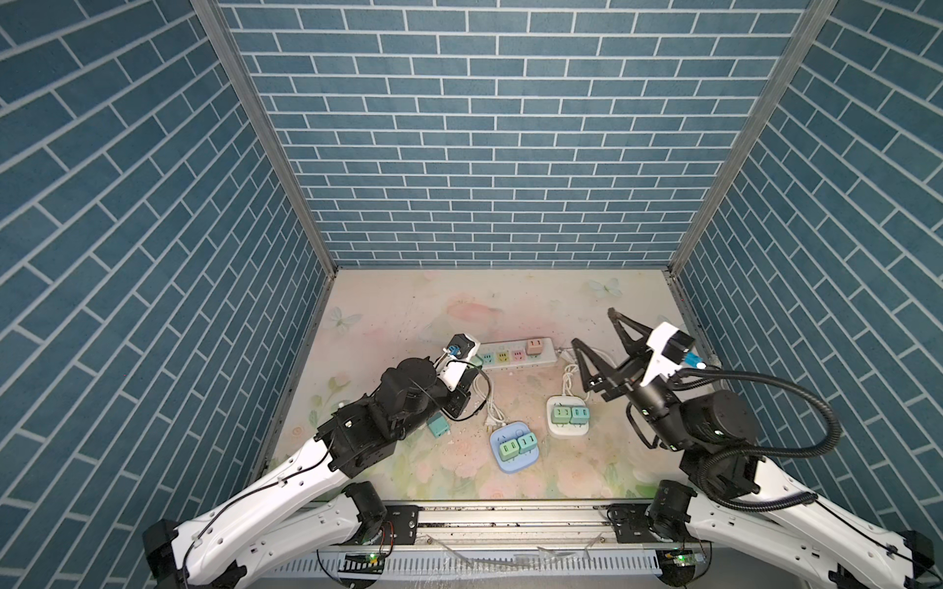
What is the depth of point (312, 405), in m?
0.927
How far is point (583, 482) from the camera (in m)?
0.815
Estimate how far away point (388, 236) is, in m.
1.177
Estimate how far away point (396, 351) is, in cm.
104.7
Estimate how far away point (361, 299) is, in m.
1.148
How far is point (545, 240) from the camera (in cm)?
118.7
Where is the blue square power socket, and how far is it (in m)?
(527, 460), 0.813 m
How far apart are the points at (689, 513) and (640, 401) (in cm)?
29.0
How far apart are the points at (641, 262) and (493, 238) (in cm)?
53.3
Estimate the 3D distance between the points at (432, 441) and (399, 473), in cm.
9.9
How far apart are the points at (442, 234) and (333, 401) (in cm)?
58.5
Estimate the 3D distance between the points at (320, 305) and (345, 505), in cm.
72.8
